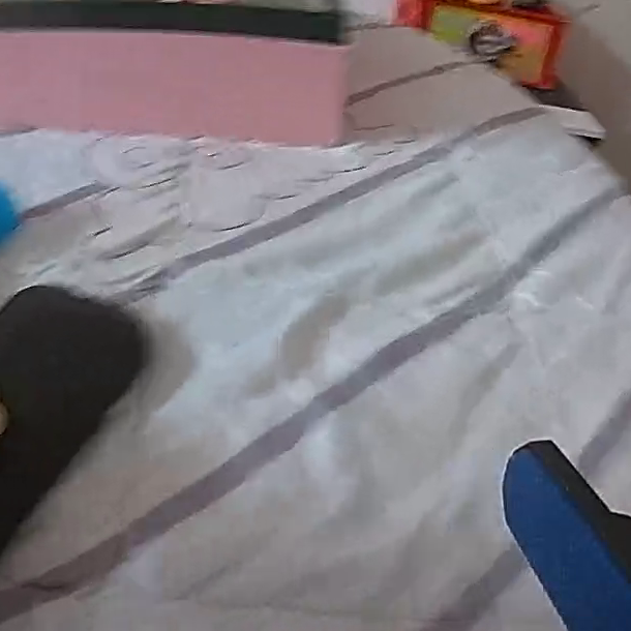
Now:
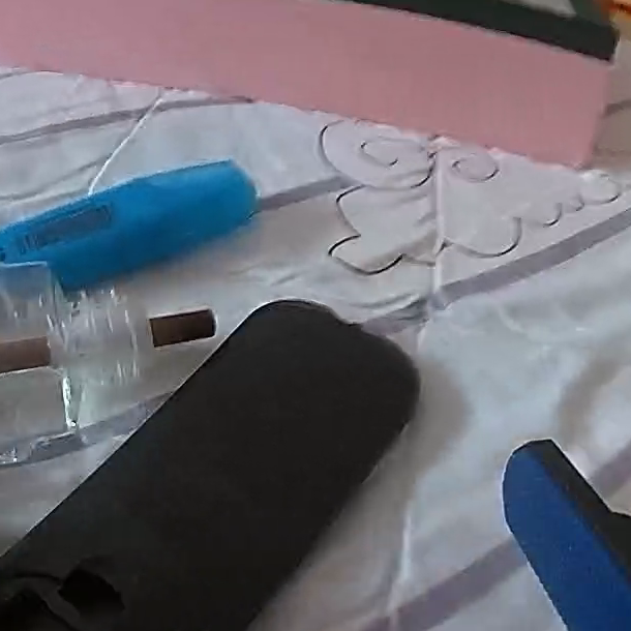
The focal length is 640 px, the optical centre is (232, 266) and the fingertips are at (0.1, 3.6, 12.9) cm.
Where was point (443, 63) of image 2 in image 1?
[192, 71]
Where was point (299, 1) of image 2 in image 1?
[73, 35]
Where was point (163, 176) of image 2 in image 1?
out of view
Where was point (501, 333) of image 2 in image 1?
[234, 290]
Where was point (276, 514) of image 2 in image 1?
[22, 451]
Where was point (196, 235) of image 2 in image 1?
out of view
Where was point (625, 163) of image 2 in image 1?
[383, 135]
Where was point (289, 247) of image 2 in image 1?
[50, 245]
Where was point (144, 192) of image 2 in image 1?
out of view
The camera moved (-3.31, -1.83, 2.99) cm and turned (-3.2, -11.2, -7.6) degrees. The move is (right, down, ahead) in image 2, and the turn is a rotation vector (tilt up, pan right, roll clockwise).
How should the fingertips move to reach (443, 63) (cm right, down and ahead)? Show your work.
Match in image 1: (192, 71)
Lens distortion: too large to triangulate
Depth ~ 21.2 cm
Right of the camera ~ 7.5 cm
Down from the camera ~ -7.3 cm
From the fingertips = (right, down, depth) - fingertips = (7.5, -7.3, 21.2) - (0.1, 3.6, 12.9) = (7.4, -10.9, 8.3) cm
Between the fingers? no
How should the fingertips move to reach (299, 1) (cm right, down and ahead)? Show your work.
Match in image 1: (73, 35)
Lens distortion: too large to triangulate
Depth ~ 21.5 cm
Right of the camera ~ 2.4 cm
Down from the camera ~ -9.5 cm
From the fingertips = (right, down, depth) - fingertips = (2.4, -9.5, 21.5) - (0.1, 3.6, 12.9) = (2.3, -13.1, 8.6) cm
Between the fingers? no
